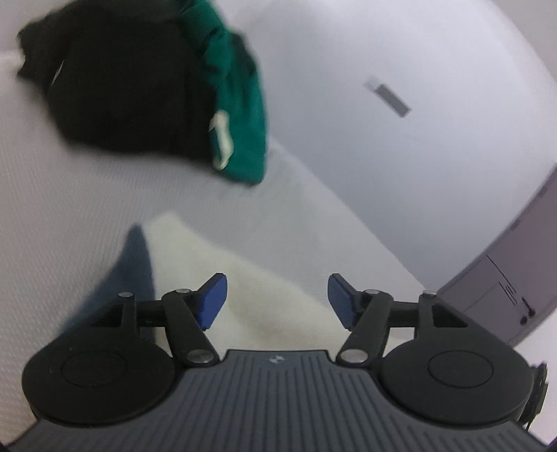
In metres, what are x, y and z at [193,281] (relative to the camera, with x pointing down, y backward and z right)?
(0.075, -0.267, -0.093)

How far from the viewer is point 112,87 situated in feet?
0.86

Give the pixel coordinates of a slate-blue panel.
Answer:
(222, 278)

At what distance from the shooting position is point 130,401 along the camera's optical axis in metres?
0.04

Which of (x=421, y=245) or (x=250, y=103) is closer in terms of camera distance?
(x=250, y=103)

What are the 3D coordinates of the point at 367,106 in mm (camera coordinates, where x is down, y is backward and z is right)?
(-682, -1470, 574)

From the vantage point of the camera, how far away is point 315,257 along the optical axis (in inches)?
19.05

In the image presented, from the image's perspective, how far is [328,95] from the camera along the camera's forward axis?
1.51 m

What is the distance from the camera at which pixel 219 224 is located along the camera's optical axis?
1.219 ft

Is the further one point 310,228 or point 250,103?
point 310,228

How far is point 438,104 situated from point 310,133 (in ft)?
2.97

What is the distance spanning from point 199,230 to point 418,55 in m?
1.73

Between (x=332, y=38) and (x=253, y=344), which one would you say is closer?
(x=253, y=344)

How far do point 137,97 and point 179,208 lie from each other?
0.17 m

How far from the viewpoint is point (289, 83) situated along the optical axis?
153.6 centimetres

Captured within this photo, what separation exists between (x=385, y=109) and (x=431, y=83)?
0.39 metres

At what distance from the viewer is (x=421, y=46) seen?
1216 mm

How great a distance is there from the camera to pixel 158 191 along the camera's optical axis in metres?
0.34

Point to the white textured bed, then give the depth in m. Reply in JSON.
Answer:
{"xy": [69, 215], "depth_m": 0.215}
